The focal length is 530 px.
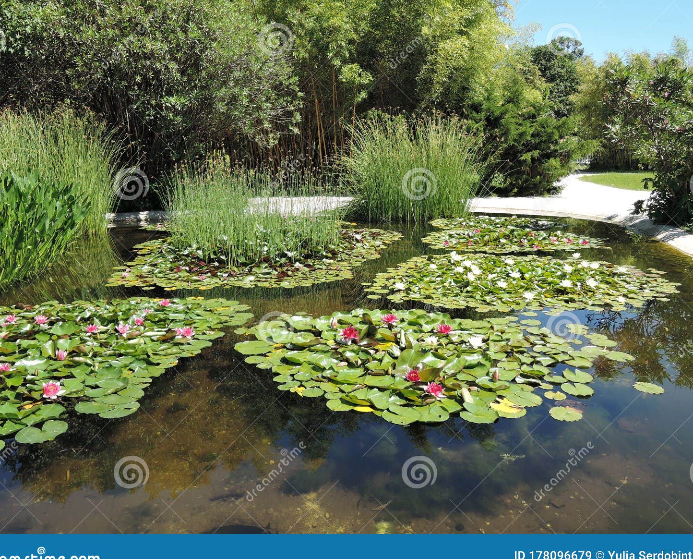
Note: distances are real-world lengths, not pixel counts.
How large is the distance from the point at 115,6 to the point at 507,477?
25.2 ft

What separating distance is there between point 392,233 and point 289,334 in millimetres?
3769

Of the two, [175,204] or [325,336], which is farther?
[175,204]

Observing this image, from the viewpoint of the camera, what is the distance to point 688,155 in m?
6.27

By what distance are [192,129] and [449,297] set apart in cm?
628

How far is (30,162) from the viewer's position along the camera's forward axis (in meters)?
6.09

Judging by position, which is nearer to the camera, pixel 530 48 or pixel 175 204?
pixel 175 204

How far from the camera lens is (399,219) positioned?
24.2 ft

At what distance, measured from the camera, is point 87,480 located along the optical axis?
196cm

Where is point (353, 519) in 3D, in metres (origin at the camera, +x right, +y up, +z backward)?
(0.02, -0.78, -1.75)

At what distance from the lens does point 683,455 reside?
6.77 ft

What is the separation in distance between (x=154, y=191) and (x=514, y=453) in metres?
7.96

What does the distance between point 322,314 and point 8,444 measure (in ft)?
6.50

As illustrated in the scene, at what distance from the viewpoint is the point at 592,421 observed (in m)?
2.31

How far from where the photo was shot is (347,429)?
2.30 m

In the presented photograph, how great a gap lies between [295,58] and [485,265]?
684 centimetres

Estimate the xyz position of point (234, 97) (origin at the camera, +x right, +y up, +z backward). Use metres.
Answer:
(-1.75, 2.86, -8.31)

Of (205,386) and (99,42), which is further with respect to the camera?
(99,42)

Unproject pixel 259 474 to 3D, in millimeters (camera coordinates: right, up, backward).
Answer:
(-323, -722, -1990)

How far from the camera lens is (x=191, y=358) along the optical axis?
3.00m

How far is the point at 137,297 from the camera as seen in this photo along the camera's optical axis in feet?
12.8
